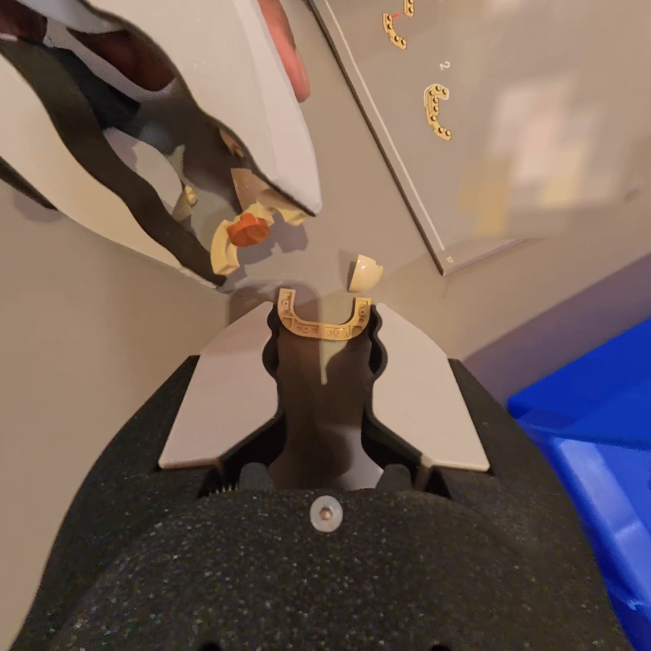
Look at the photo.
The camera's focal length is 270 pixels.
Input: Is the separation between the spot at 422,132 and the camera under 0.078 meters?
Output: Nope
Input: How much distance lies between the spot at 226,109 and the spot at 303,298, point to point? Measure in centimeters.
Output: 8.8 centimeters
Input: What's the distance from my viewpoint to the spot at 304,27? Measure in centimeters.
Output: 16.0 centimeters
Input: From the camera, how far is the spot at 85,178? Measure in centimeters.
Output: 8.5 centimeters
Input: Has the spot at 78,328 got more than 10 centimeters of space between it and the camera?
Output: Yep
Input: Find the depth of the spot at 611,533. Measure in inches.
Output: 3.5 inches
